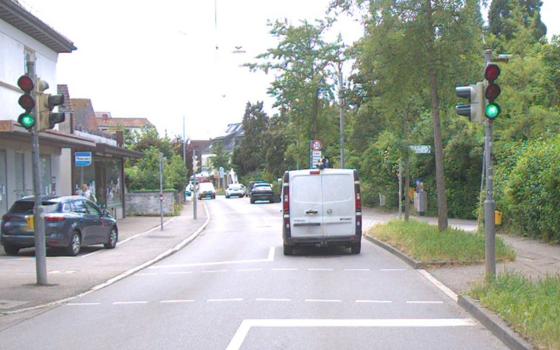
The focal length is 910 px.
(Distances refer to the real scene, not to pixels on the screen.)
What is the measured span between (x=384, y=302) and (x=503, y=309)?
238 centimetres

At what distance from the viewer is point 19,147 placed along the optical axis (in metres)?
28.3

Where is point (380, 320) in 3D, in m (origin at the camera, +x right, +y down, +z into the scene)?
(1.17, 1.62, 10.49)

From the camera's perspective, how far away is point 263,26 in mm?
57550

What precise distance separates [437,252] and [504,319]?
768 centimetres

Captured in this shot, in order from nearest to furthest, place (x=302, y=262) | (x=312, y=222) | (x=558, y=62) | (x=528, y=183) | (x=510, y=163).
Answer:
(x=302, y=262)
(x=312, y=222)
(x=528, y=183)
(x=510, y=163)
(x=558, y=62)

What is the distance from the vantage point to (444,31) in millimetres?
20294

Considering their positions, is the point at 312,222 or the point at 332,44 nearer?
the point at 312,222

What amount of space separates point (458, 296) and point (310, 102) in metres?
44.1

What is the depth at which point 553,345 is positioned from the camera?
25.4 ft

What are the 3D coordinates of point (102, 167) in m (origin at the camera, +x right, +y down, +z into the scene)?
(-8.45, -0.34, 44.60)

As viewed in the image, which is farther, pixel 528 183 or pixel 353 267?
pixel 528 183

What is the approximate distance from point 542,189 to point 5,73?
1567cm

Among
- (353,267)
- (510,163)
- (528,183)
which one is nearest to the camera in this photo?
(353,267)

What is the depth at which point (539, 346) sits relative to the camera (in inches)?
315

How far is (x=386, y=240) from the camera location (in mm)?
23912

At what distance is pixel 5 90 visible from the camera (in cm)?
2724

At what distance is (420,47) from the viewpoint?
66.9 feet

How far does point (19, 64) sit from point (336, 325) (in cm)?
2110

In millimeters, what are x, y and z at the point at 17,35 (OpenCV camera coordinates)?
(-7922, -4034, 28424)

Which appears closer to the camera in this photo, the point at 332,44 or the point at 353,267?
the point at 353,267

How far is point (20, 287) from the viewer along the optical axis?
14.9 meters

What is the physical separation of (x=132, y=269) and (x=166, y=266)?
3.99ft
